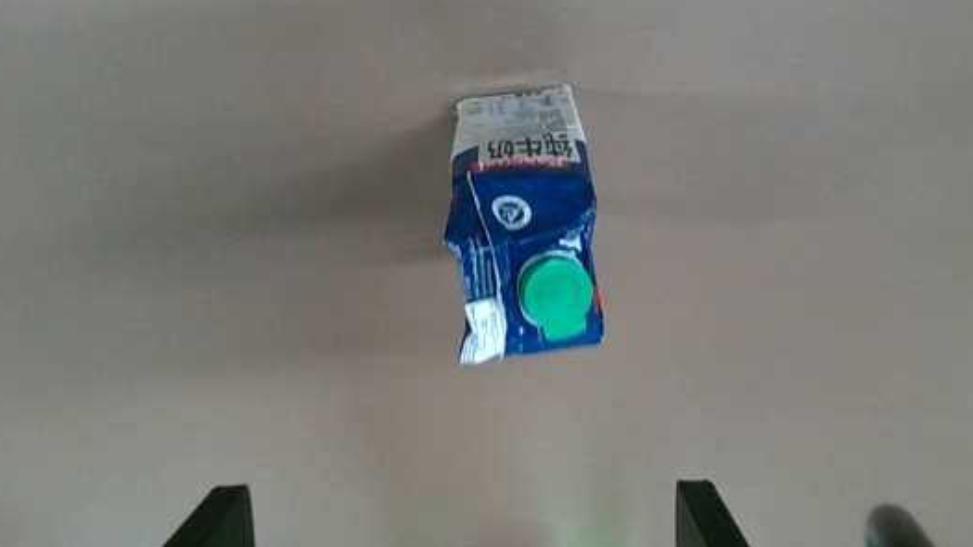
Aligning with the carton at pixel column 529, row 249. Lateral correction? Vertical correction, in mm? Digits only. Count left and up as positive.
Answer:
(-19, 36)
Tell me how much farther the gripper must advance to line up with the carton at pixel column 529, row 249. Answer in mm. Digits only.
Answer:
149
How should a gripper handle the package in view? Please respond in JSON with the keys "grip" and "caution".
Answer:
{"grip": "Hold the body gently by its two opposite sides", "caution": "Avoid squeezing hard or pulling on the cap, as the package may dent or leak"}
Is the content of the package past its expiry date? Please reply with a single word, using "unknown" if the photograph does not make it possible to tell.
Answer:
Unknown
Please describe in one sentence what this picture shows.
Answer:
A blue and white carton with a green cap and Chinese lettering is lying on a plain, light-coloured surface, with dark gripper fingers visible at the bottom edge.
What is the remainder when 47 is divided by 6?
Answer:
The remainder is 5.
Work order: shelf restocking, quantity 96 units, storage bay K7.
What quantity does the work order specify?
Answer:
96 units
